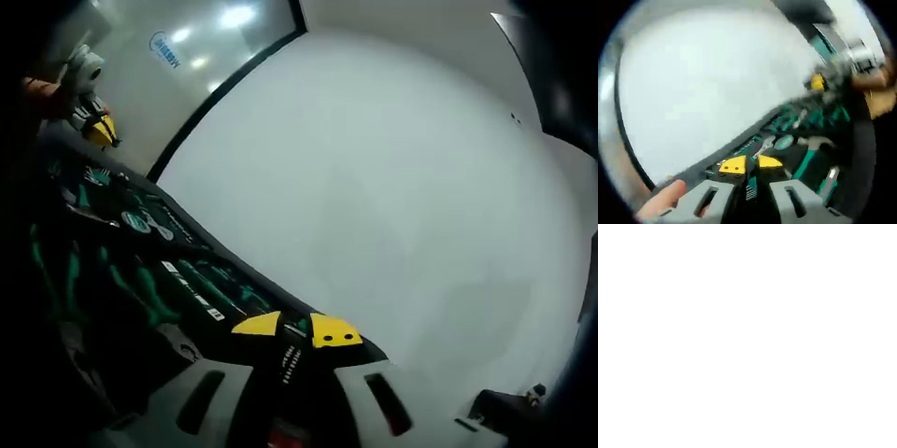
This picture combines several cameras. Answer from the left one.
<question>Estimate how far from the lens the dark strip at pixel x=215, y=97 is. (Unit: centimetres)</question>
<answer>About 90.0 centimetres</answer>
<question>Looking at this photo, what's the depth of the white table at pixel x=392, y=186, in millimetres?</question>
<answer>About 607 millimetres</answer>
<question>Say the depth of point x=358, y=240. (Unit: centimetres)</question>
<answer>About 59.2 centimetres</answer>
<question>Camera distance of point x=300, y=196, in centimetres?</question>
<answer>About 66.7 centimetres</answer>
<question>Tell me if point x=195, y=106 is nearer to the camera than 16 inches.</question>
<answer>No</answer>
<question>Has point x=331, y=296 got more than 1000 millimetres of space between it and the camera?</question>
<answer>No</answer>
